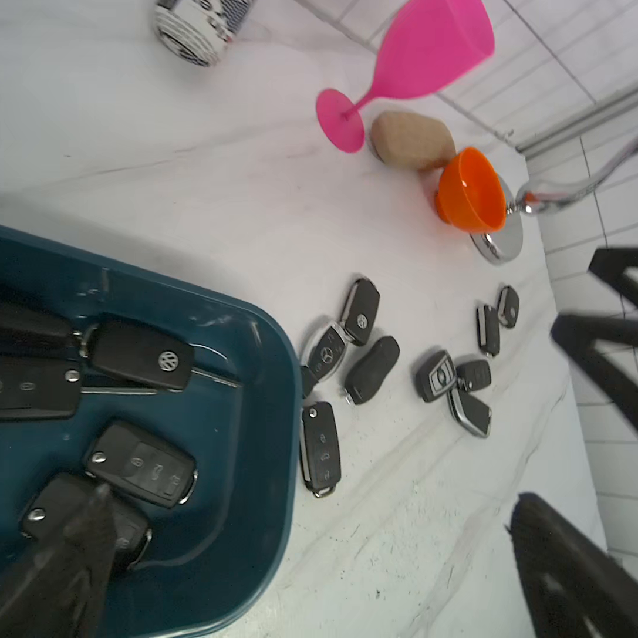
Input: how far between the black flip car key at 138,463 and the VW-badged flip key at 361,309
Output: The distance is about 24.0 cm.
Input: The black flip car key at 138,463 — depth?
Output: Close to 23.6 cm.
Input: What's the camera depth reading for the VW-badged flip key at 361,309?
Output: About 40.0 cm from the camera.
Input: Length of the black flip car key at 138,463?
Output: It's 6.7 cm long.
